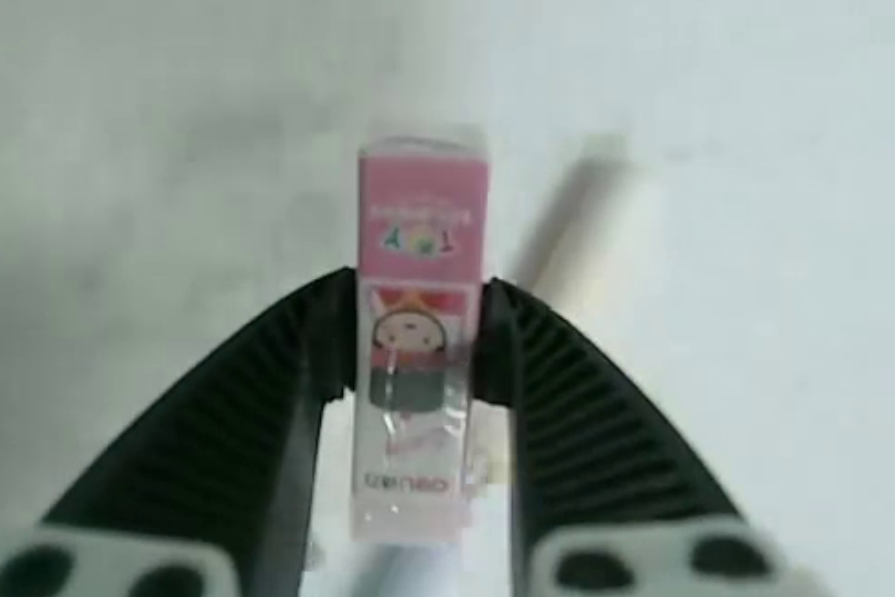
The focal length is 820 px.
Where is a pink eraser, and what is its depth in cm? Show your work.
Pixel: (422, 187)
Opposite edges: (359, 340), (472, 343)
Size in the image = √((472 - 359)² + (343 - 340)²) = 113 px
True size ≈ 1.8 cm
Depth = focal length · true size / size in the image = 820 · 1.8 / 113 = 13.1 cm
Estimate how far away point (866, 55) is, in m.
0.185
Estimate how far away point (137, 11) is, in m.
0.167
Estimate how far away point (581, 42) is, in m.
0.178
